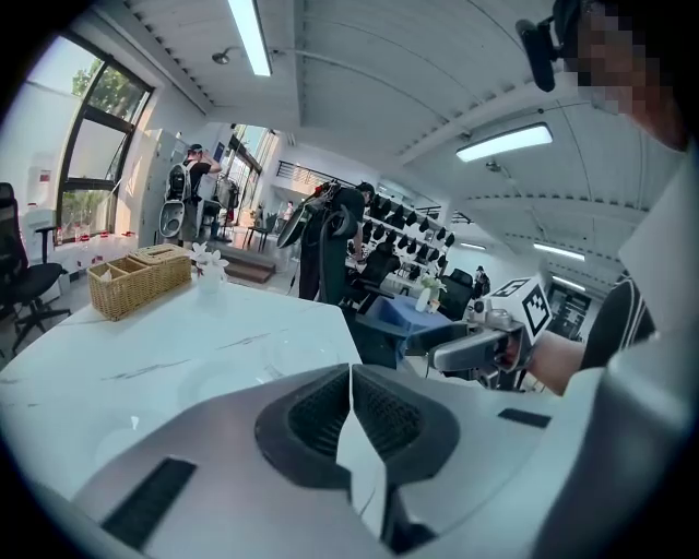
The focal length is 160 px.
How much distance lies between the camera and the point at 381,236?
260.7 cm

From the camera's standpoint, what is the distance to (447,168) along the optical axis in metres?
2.359

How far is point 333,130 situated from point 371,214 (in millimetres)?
1843

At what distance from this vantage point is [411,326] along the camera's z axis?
967 mm

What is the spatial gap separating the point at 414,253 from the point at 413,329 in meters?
2.193

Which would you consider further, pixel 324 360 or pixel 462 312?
pixel 462 312

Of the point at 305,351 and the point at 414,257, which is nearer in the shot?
the point at 305,351

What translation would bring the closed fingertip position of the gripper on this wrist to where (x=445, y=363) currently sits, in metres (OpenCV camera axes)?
(0.089, 0.029, 0.031)

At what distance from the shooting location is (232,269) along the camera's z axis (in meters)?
2.326

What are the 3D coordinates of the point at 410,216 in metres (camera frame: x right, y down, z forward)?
(1.039, -1.089, 2.565)

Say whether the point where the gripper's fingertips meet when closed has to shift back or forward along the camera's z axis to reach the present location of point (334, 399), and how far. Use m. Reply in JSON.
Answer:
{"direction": "back", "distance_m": 0.028}

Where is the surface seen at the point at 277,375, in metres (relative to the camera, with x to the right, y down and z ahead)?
(-0.128, 0.171, 0.262)

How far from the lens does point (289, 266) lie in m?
3.405

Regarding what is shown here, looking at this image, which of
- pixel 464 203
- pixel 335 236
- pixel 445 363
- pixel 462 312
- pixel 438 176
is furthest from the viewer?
pixel 464 203

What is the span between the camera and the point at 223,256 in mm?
2405

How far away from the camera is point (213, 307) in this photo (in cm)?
36.5

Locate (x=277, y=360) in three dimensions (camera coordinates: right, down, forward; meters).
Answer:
(-0.141, 0.160, 0.297)

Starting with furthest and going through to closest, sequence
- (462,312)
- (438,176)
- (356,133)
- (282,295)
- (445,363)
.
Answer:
(438,176), (356,133), (462,312), (282,295), (445,363)

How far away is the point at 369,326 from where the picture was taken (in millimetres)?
659

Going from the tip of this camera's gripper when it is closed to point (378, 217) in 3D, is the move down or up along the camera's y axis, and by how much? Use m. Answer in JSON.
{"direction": "up", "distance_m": 1.120}

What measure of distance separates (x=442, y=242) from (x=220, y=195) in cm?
522.1

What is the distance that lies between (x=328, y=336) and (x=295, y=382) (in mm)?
375

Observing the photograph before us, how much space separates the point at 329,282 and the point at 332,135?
3401 millimetres

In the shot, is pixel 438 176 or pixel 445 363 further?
pixel 438 176

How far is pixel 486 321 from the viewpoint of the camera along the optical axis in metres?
0.184

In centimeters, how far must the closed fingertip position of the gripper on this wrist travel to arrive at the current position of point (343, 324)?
42.9

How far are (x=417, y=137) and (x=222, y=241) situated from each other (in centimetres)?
424.8
